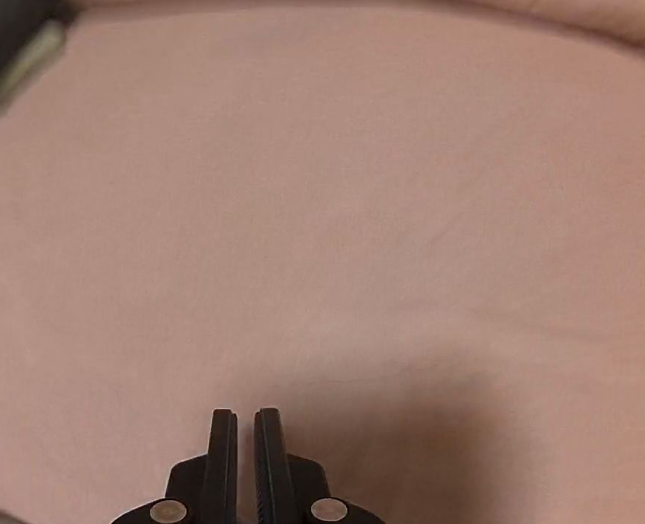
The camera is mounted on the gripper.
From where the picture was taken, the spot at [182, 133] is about 26.2 cm away.
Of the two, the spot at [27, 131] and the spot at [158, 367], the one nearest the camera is the spot at [158, 367].
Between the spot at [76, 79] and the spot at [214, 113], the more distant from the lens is the spot at [76, 79].
